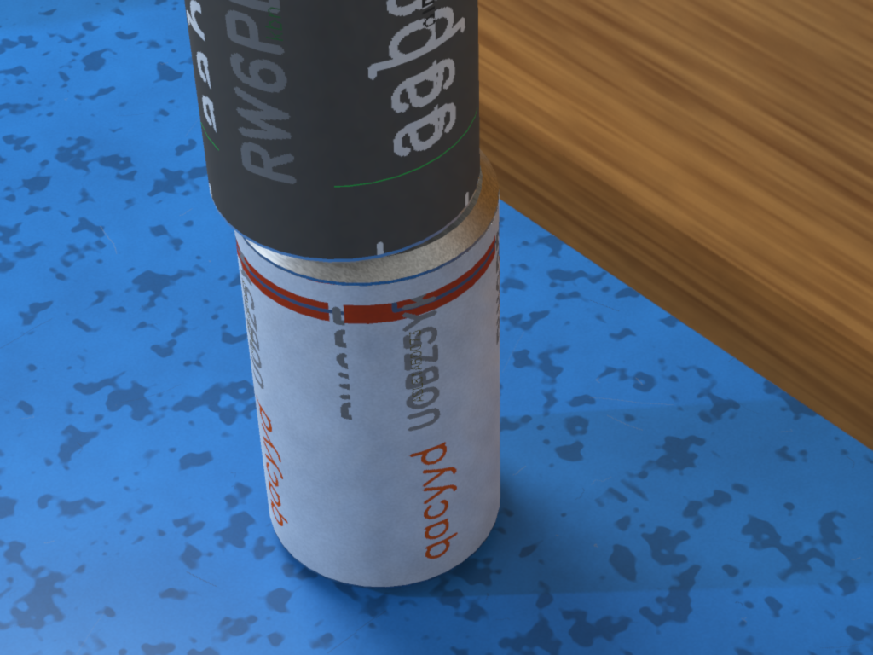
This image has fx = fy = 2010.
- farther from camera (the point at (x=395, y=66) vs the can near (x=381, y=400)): the can near (x=381, y=400)
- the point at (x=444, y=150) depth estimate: 0.458 meters
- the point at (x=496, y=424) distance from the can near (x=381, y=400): 0.052 meters
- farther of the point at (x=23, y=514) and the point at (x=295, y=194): the point at (x=23, y=514)
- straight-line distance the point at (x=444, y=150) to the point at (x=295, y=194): 0.035 meters
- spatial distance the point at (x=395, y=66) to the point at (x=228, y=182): 0.056 meters
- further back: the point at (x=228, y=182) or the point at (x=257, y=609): the point at (x=257, y=609)
